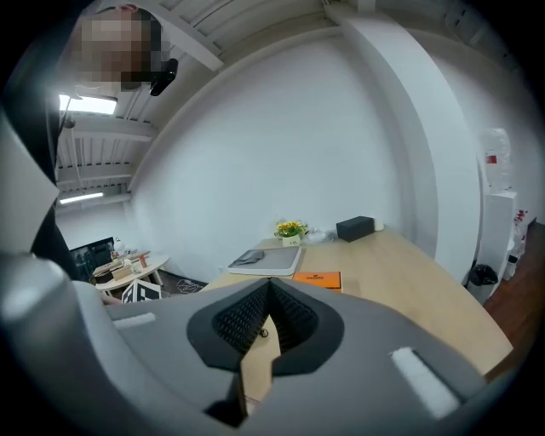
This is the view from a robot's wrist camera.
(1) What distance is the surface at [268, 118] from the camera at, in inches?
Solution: Roughly 35.5 in
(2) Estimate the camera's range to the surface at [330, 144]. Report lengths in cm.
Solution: Roughly 79.9 cm
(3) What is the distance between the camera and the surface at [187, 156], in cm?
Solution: Roughly 127.3 cm
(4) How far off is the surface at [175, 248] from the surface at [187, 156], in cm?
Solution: Roughly 145.5 cm
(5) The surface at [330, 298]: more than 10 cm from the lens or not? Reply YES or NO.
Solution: NO
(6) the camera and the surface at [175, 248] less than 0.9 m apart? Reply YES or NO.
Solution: NO
